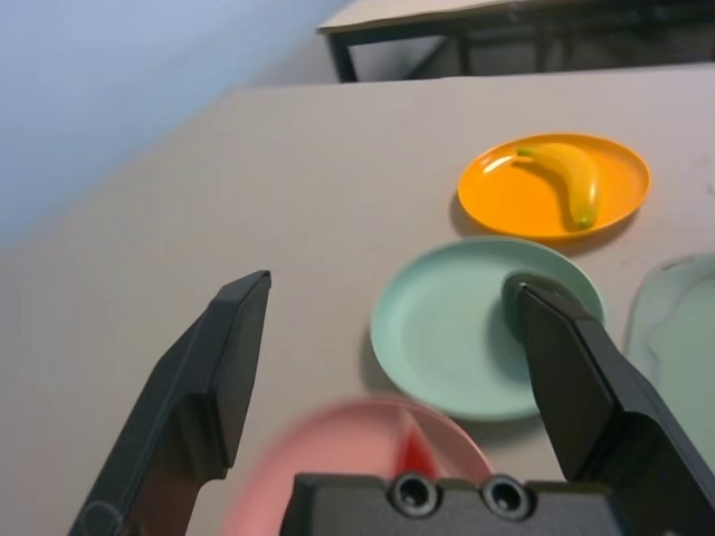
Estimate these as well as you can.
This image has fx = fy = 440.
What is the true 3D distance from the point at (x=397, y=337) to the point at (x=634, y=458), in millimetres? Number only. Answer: 334
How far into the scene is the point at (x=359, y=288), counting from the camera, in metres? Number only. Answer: 0.473
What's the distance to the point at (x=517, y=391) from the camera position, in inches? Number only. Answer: 13.3
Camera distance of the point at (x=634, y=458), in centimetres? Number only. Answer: 8.0
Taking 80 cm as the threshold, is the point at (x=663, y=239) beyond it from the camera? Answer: Nope.
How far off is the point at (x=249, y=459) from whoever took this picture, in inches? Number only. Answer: 14.5
